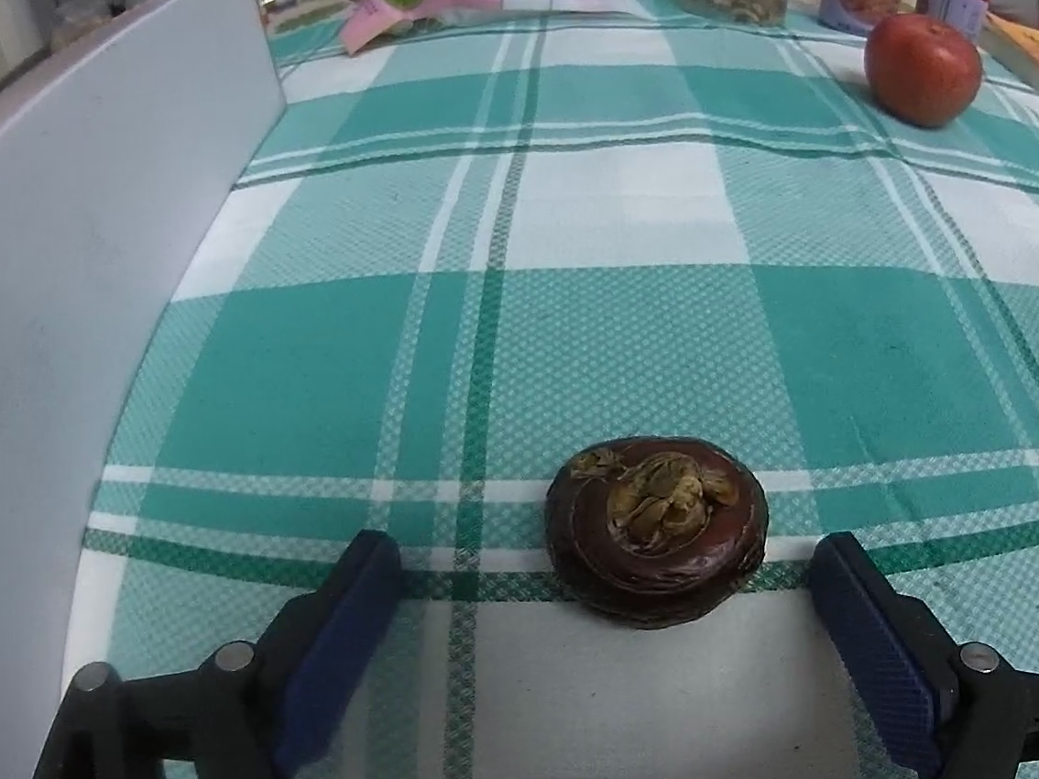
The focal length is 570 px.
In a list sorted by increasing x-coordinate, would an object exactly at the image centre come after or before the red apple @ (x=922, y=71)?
Before.
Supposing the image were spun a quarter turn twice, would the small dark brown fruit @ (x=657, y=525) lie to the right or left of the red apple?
Right.
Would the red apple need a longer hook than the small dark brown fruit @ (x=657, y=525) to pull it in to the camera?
Yes.
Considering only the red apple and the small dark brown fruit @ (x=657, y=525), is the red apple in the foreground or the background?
The background.
